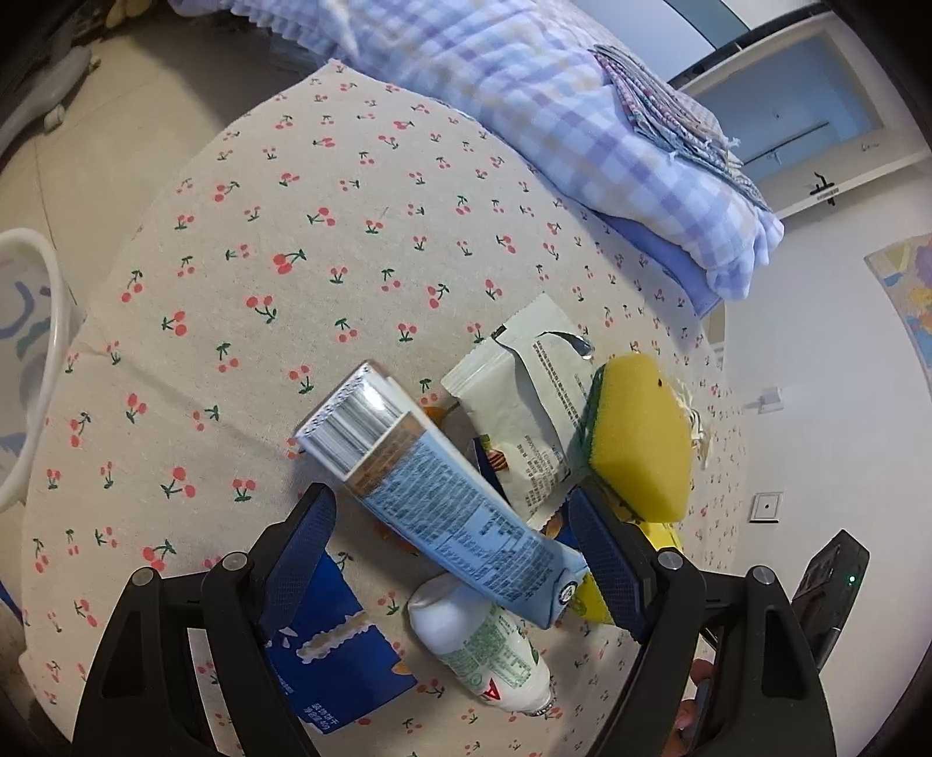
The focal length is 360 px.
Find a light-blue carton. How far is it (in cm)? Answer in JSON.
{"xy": [431, 495], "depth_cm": 10.5}
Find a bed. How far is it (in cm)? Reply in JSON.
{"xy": [244, 326], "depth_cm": 14.6}
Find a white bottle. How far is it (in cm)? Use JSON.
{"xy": [483, 646], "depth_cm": 14.3}
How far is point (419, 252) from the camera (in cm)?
20.1
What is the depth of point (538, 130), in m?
0.248
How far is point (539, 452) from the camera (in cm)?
14.9
